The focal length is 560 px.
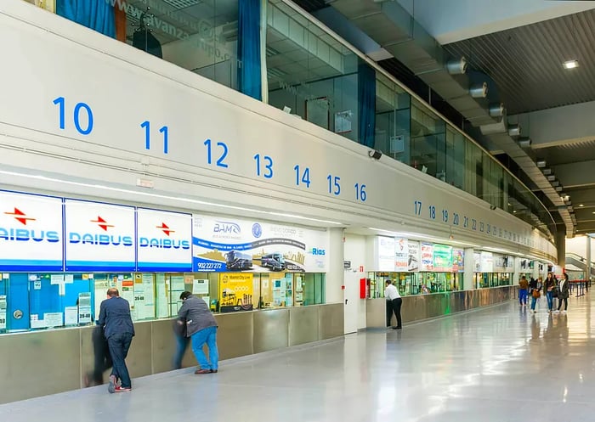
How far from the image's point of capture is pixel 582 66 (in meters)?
16.2

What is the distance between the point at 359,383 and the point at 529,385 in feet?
7.50

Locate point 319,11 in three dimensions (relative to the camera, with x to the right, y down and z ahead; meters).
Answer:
(0.51, -4.67, 13.19)

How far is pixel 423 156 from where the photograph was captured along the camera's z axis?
17.2 m

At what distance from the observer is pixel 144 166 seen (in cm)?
755

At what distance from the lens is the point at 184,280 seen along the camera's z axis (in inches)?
371

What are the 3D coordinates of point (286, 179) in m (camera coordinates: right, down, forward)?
(-0.21, -0.59, 10.49)

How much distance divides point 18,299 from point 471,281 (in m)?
19.8

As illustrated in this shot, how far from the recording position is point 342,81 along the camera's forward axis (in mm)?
12602

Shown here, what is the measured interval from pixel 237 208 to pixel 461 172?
13.2 m

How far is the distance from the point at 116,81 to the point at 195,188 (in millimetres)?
1929

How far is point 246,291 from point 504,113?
1172cm

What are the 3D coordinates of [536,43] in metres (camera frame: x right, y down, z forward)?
(6.21, -4.35, 14.64)

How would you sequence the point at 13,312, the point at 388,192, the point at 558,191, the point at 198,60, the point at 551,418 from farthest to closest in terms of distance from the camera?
the point at 558,191 → the point at 388,192 → the point at 198,60 → the point at 13,312 → the point at 551,418

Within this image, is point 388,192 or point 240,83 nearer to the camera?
point 240,83

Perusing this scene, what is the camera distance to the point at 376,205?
13922mm

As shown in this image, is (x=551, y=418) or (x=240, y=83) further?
(x=240, y=83)

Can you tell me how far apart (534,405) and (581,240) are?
247ft

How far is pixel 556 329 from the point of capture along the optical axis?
15.0 metres

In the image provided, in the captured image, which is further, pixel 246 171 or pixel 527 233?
pixel 527 233

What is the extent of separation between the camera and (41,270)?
723 cm

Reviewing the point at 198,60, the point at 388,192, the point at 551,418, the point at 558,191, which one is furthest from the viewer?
the point at 558,191

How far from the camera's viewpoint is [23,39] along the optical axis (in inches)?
241
